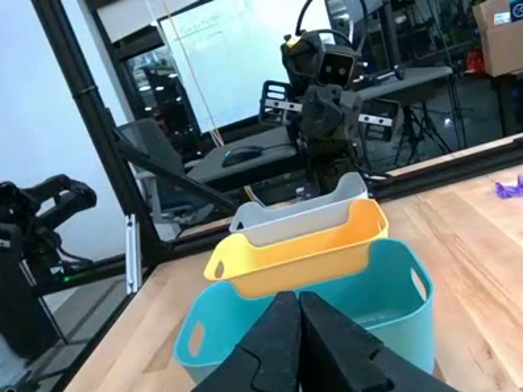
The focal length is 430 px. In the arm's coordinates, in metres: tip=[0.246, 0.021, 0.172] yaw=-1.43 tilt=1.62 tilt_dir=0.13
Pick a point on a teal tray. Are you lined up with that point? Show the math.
Teal tray: at (380, 297)
Where the gripper would land, going straight down: below the image
Offset right in the image ≈ 0.060 m
Offset up in the image ≈ 0.282 m
Image right, in the arm's axes = (cos(yaw), sin(yaw)) = (cos(-1.43), sin(-1.43)) = (0.140, -0.990)
Image up, in the arm's axes = (-sin(yaw), cos(yaw)) = (0.990, 0.140)
Move = offset right × image right + offset up × image up = 0.060 × (0.140, -0.990) + 0.282 × (0.990, 0.140) = (0.288, -0.020) m
New position = tip + move = (0.246, 0.021) + (0.288, -0.020) = (0.534, 0.001) m
Length of the move = √(0.288² + (-0.020)²) = 0.289 m
Lined up (within 0.02 m)? 0.289 ≥ 0.02, so no
